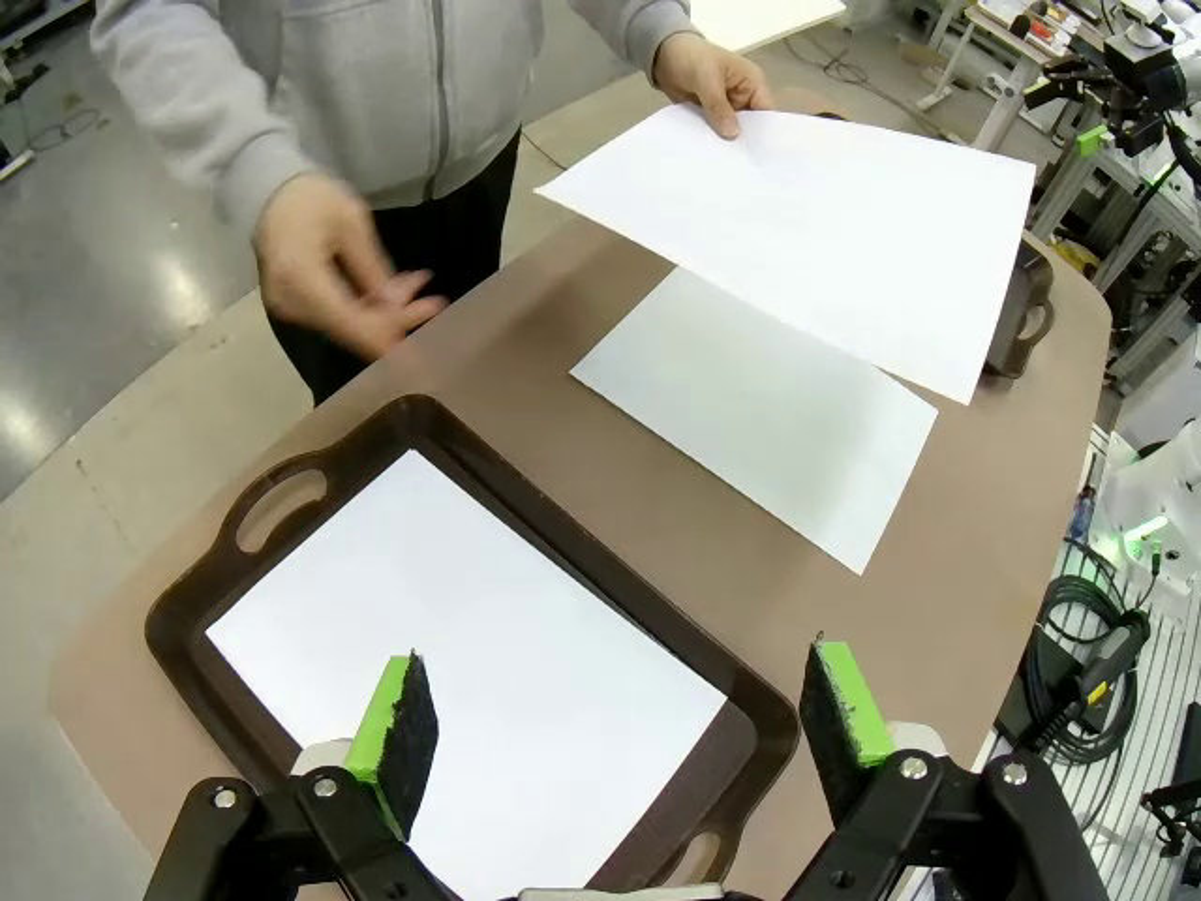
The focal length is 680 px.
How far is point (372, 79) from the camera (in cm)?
47.8
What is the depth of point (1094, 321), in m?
0.745
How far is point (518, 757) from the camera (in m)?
0.412
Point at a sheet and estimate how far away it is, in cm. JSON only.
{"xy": [794, 421], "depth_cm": 58.0}
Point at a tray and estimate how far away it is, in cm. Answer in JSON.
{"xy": [736, 761], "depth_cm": 42.7}
